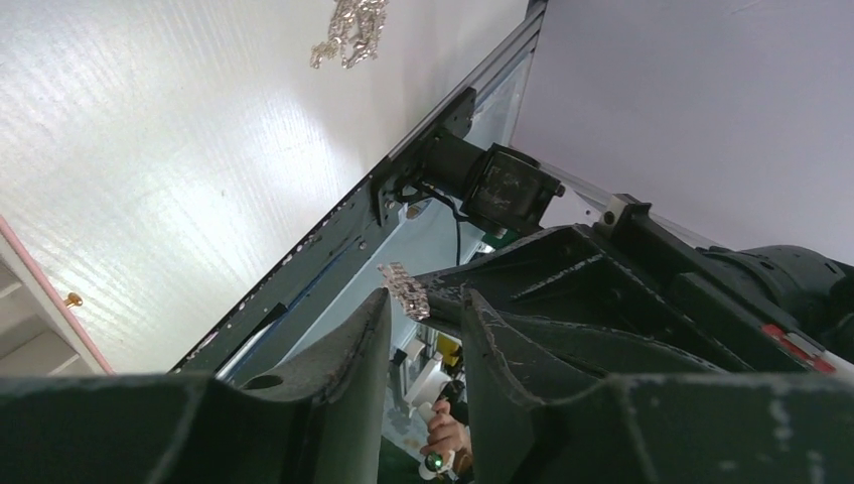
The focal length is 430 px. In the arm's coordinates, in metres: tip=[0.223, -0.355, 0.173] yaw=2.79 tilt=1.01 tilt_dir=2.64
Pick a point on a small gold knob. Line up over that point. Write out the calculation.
Small gold knob: pixel (73, 301)
Where the gripper would land: (123, 122)
Error right in the picture ≈ -0.071 m
Error up in the picture ≈ -0.047 m
Picture right, in the arm's axes = (cos(yaw), sin(yaw)) = (cos(2.79), sin(2.79)) = (-0.939, 0.344)
Picture up, in the arm's axes = (-sin(yaw), cos(yaw)) = (-0.344, -0.939)
Move = error right * picture right + error up * picture up = -0.071 * (-0.939, 0.344) + (-0.047) * (-0.344, -0.939) = (0.083, 0.020) m
New position = tip + move = (0.223, -0.355) + (0.083, 0.020) = (0.306, -0.335) m
Length of the move = sqrt(0.083^2 + 0.020^2) = 0.085 m
Already lined up (within 0.02 m)? 0.085 >= 0.02, so no
